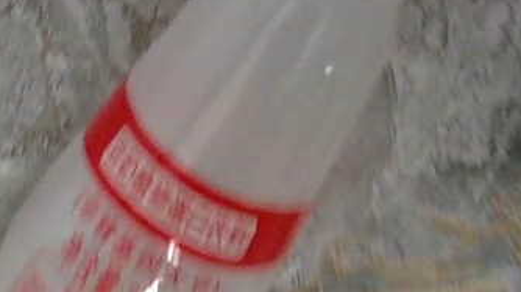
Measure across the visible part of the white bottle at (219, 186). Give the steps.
Real span ≈ 4.0 cm
Endpoints: (107, 106), (291, 238)
Apparent span = √((291 - 107)² + (238 - 106)²) = 226 px
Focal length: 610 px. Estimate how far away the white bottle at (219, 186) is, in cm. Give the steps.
Depth = focal length · real span / apparent span = 610 · 4.0 / 226 = 10.8 cm
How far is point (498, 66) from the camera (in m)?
0.110
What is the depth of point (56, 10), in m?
0.163
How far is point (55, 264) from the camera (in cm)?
10.9
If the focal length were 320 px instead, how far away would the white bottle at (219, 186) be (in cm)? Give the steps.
Depth = focal length · real span / apparent span = 320 · 4.0 / 226 = 5.7 cm
